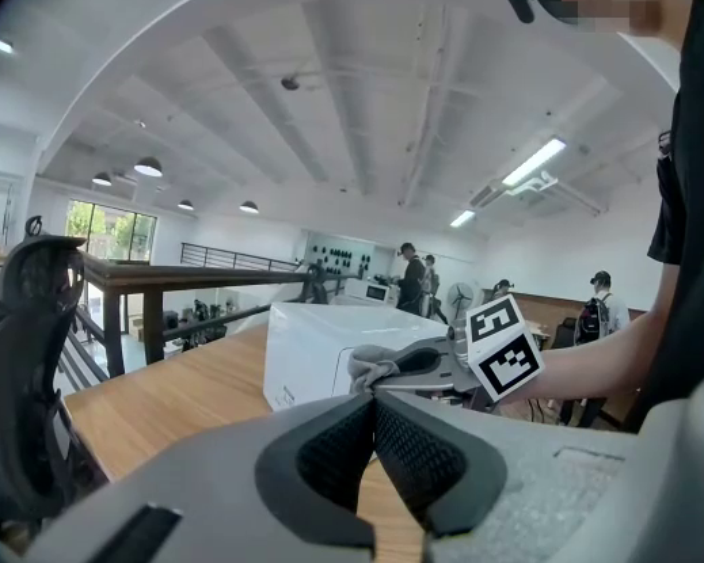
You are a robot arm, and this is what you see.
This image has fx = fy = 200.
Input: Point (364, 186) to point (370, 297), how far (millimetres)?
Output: About 3710 millimetres.
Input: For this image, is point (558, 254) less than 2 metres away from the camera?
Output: No.
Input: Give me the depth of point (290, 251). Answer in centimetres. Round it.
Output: About 577 centimetres.
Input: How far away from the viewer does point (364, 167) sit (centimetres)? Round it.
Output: About 452 centimetres.
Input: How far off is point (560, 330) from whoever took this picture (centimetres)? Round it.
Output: About 223 centimetres.
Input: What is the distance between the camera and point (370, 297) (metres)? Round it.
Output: About 2.84 metres.
